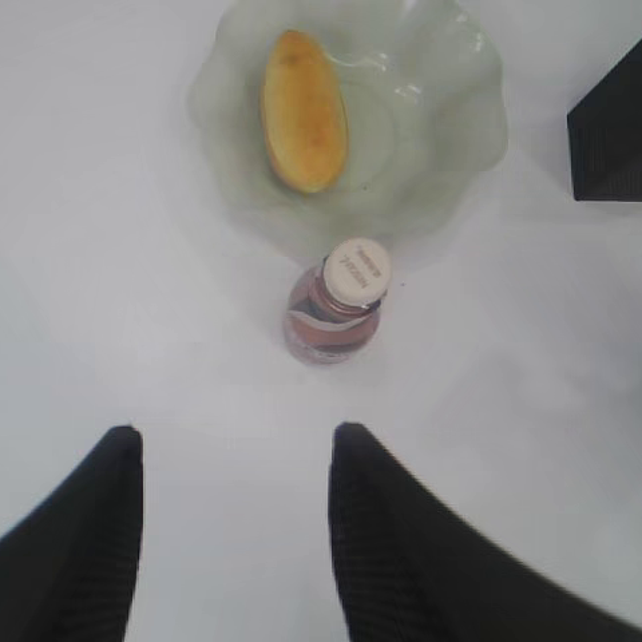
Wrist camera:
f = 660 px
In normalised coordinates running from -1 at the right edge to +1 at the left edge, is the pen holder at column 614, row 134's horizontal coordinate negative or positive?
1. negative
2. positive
1
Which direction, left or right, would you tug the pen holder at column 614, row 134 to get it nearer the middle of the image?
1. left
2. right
1
